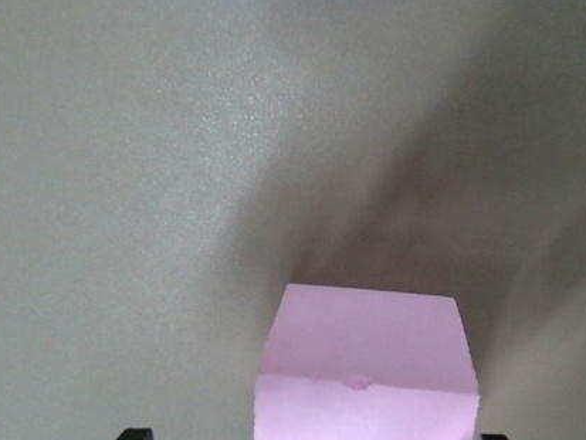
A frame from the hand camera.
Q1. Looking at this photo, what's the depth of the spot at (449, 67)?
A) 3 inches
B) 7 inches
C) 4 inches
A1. B

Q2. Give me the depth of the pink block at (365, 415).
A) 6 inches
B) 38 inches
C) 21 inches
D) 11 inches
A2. A

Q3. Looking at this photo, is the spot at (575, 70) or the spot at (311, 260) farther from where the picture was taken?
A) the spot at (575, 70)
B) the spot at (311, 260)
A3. B

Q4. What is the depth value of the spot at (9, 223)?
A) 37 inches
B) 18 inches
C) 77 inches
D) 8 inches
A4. D

